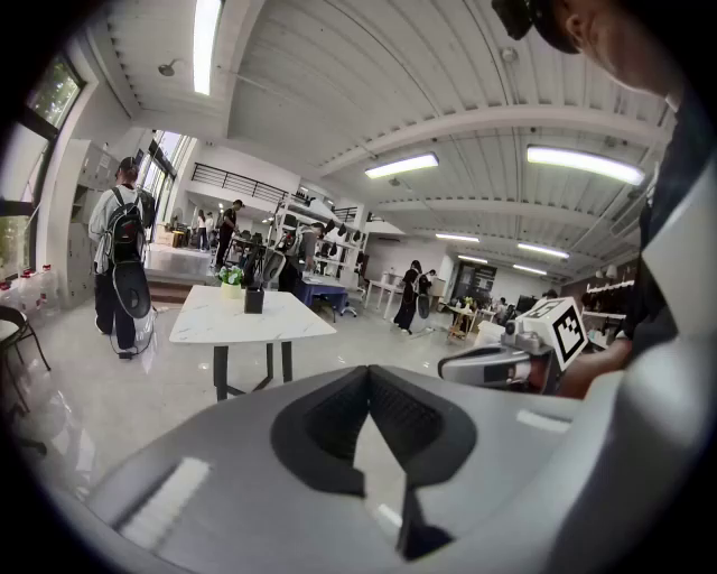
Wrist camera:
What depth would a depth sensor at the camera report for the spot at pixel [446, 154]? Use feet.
6.0 feet
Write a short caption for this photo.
Fisheye view of a busy workshop with people wearing backpacks
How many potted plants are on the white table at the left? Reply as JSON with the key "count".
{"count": 1}
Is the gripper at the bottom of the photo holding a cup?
No, it's empty.
